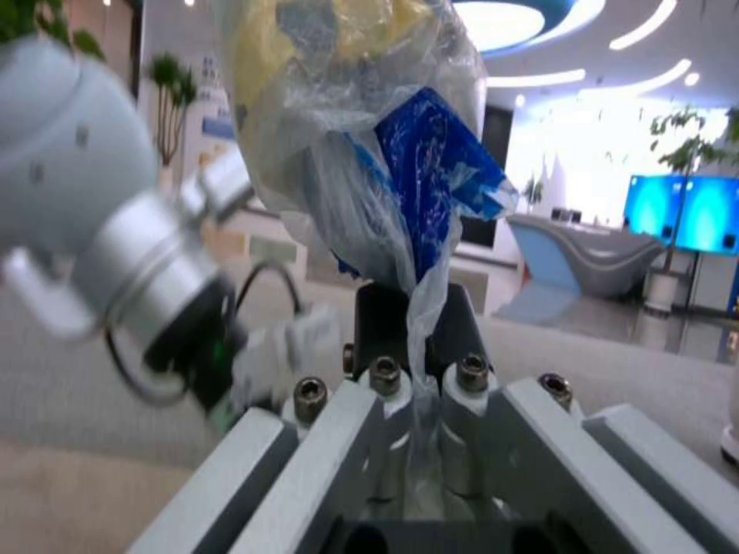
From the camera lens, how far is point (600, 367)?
6.769ft
